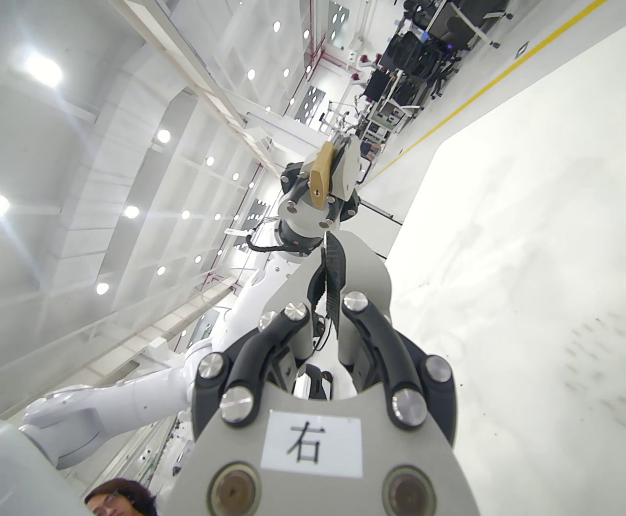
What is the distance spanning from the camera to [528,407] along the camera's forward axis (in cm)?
17.0

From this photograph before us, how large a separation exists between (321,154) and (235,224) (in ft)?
23.616

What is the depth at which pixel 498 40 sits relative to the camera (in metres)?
2.279

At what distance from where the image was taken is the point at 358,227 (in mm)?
2226

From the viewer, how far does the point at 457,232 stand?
36.9 cm

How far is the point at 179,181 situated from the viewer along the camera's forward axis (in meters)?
4.752

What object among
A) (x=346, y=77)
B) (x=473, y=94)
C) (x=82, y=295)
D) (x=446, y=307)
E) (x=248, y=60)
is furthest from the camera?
(x=346, y=77)

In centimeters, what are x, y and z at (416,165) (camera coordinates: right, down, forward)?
(129.9, -102.0, 310.1)

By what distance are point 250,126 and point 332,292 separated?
6.043m

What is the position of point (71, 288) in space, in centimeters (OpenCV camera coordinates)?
(-407.3, 74.7, 348.3)

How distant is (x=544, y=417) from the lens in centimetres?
15.5

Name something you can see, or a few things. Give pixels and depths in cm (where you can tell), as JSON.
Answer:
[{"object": "key", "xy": [324, 241]}, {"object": "padlock", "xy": [319, 179], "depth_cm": 18.9}]

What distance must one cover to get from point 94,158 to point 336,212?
14.587ft

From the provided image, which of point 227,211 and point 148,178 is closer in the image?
point 148,178

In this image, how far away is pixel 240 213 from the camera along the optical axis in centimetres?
691.0

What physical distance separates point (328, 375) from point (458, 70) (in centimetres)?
429.1

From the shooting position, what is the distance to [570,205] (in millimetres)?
209

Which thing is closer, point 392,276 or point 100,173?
point 392,276
